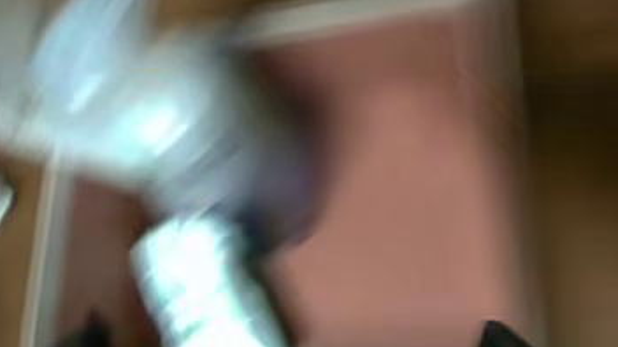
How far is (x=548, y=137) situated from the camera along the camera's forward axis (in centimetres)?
27.8

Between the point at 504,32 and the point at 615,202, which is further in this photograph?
the point at 504,32

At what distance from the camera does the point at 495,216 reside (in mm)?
274

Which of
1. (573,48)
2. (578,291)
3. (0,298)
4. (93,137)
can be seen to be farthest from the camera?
(0,298)

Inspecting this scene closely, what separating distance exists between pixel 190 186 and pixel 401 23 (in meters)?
0.104

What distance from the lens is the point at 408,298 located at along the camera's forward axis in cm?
27.8

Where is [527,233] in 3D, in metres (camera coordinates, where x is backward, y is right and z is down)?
(-0.271, 0.102, 0.028)

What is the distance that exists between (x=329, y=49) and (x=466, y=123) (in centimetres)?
8.8

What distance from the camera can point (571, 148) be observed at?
27.3cm

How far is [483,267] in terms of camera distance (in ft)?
0.887

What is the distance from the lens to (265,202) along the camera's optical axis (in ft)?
0.854

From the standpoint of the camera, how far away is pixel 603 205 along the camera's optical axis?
0.263 meters

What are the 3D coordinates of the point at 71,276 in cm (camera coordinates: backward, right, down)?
(-26.1, -11.0, 4.7)

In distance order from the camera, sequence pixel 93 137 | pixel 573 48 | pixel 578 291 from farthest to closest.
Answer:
pixel 573 48
pixel 578 291
pixel 93 137

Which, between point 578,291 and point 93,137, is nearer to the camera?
point 93,137

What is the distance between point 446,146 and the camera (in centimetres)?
28.9

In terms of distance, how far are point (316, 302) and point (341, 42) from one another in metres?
0.132

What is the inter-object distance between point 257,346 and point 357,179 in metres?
0.098

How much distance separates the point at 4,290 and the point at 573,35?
1.198ft

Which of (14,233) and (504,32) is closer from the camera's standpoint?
(504,32)

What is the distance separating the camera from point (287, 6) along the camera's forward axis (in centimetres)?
34.4

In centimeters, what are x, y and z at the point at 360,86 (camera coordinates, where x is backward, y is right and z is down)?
(-28.5, 2.6, -4.4)

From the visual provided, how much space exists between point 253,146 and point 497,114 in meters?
0.130
